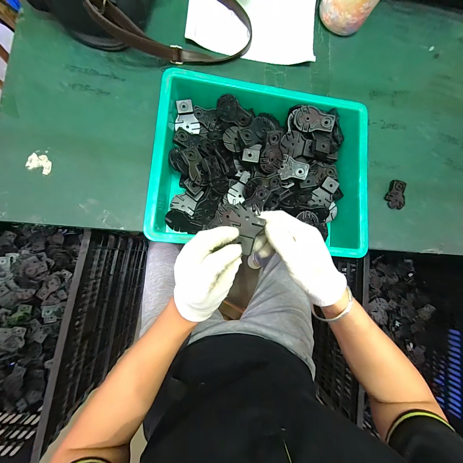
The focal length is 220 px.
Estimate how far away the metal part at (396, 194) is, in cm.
45.5
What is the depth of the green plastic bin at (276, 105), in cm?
37.1
